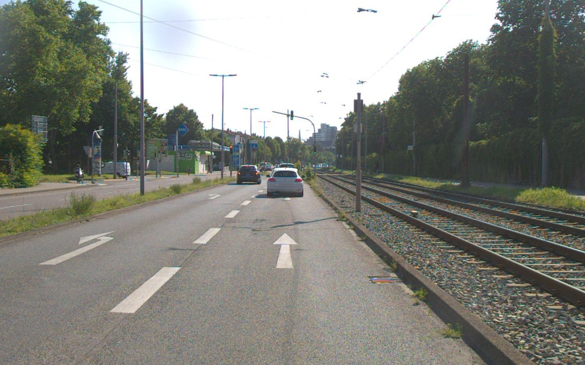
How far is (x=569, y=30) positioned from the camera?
142 feet

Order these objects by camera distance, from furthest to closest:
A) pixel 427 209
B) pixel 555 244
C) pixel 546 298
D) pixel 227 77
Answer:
pixel 227 77, pixel 427 209, pixel 555 244, pixel 546 298

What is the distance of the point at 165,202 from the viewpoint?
25374 millimetres

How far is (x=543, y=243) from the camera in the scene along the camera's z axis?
39.6ft

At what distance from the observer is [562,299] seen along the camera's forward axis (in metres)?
7.22

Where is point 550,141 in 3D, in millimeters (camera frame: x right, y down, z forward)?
(14148, -2141, 35260)

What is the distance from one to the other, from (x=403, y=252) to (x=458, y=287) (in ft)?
8.89

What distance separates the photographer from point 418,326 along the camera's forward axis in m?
6.23

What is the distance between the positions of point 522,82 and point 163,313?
43.5m

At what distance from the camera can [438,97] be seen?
6952 cm

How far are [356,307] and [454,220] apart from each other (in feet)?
36.8

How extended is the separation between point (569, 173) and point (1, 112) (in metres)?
56.0

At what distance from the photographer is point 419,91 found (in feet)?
226

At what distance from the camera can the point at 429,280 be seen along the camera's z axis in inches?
321

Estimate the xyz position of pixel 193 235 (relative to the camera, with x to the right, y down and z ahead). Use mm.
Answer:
(-2158, 1090, 14005)

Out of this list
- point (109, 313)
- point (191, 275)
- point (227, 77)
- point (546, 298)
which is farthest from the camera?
point (227, 77)

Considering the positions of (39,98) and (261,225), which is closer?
(261,225)

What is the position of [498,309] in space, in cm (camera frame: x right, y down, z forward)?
(216, 127, 676)

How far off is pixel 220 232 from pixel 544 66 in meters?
26.5

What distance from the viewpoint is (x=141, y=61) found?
26.2 meters

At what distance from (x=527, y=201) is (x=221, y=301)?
19694 millimetres

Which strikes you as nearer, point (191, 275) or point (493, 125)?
point (191, 275)

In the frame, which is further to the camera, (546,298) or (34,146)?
(34,146)
